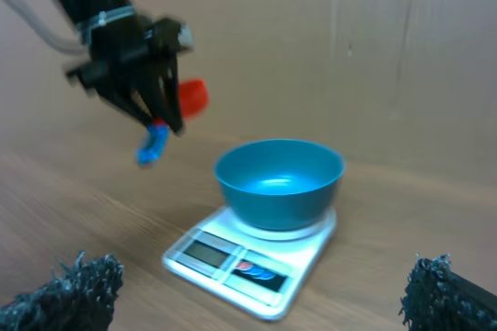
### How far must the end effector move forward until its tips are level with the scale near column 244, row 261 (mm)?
~194 mm.

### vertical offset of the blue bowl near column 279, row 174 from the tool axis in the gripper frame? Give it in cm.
Down: 13.7 cm.

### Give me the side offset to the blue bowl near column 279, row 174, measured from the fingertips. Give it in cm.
Right: 1.6 cm.

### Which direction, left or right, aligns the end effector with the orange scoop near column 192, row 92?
Left.

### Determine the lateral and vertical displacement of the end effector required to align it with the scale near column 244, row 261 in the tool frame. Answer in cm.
Left: 2.8 cm, then down: 17.3 cm.

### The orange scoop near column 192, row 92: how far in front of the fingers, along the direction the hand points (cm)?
~28.7 cm.

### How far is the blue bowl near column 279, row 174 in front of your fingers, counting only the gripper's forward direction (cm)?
~34.7 cm.

